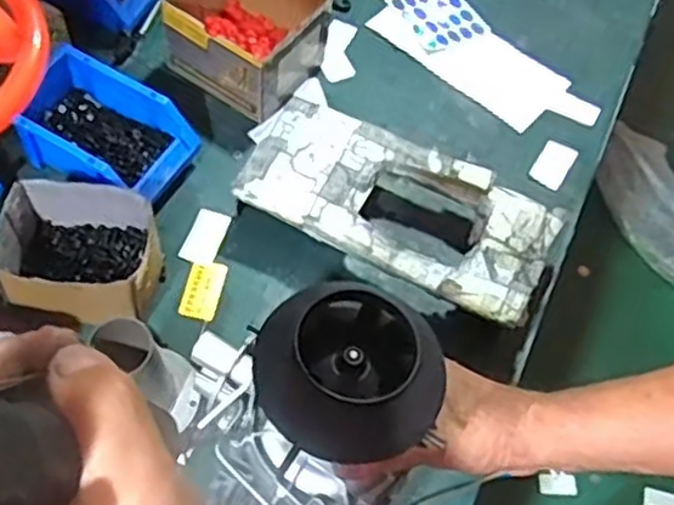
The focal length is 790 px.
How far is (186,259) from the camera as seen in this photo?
816mm

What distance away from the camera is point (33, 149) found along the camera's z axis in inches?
32.06

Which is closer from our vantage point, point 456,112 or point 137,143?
point 137,143

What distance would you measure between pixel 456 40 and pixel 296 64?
0.687 ft

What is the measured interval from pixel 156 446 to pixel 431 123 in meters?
0.751

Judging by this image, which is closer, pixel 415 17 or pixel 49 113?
pixel 49 113

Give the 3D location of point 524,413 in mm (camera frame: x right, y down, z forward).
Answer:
(116, 100, 496)

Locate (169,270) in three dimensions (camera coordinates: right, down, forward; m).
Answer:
(-0.175, 0.018, 0.810)

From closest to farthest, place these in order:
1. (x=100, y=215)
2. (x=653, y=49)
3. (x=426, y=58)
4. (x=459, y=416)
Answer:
(x=459, y=416)
(x=100, y=215)
(x=426, y=58)
(x=653, y=49)

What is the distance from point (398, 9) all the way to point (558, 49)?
0.210 metres

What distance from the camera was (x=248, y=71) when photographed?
843 millimetres

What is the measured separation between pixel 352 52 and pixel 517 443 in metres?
0.618

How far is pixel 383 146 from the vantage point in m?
0.836

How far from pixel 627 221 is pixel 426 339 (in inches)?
57.31

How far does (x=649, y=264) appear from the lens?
1741 millimetres

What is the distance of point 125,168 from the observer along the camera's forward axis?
844 mm

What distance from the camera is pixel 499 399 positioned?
509 millimetres

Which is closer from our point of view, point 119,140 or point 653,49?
point 119,140

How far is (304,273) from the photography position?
818mm

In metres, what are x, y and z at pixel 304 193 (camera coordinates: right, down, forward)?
(-0.034, -0.059, 0.793)

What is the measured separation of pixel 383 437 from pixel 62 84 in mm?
618

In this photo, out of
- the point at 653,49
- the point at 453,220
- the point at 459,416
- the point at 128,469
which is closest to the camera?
the point at 128,469

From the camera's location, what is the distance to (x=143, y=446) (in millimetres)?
244
